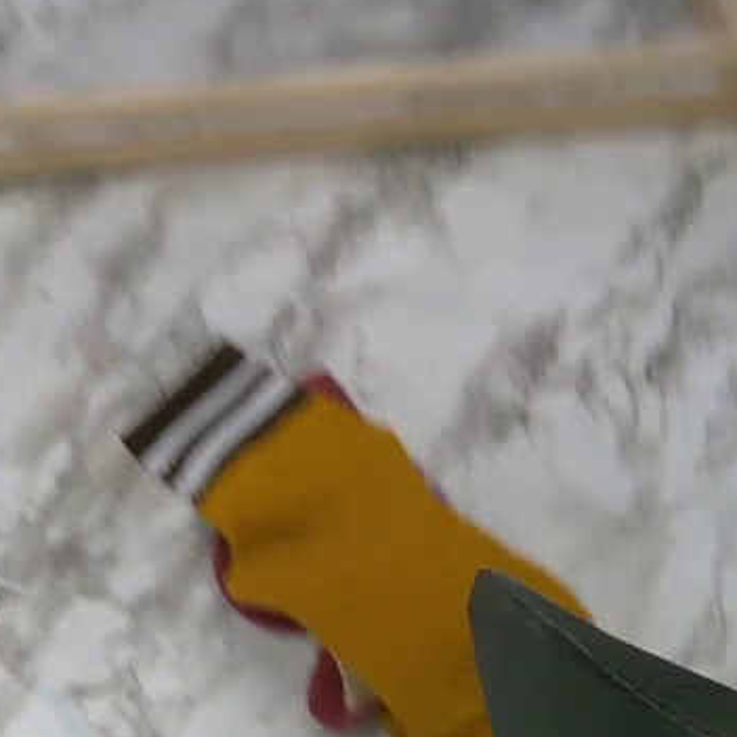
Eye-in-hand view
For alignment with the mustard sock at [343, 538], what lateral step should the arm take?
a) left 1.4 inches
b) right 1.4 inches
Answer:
b
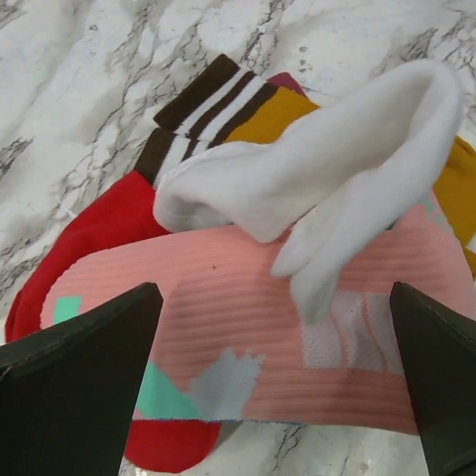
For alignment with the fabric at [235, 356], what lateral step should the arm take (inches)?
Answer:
left 0.5 inches
